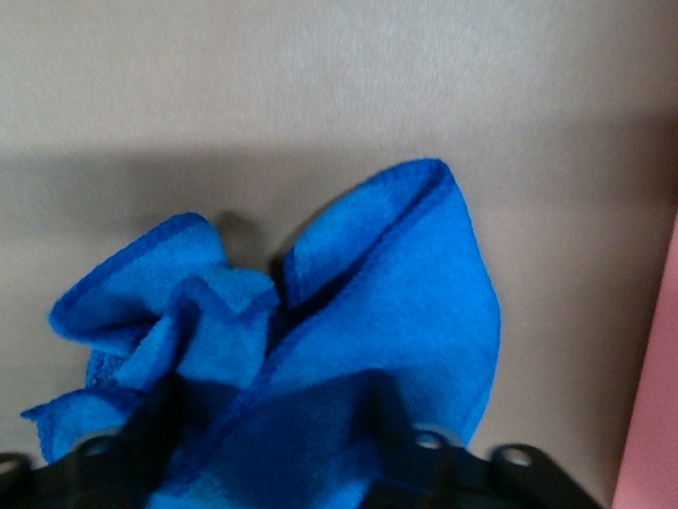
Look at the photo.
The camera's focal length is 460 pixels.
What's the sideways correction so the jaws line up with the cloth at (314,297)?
Right 14 millimetres.
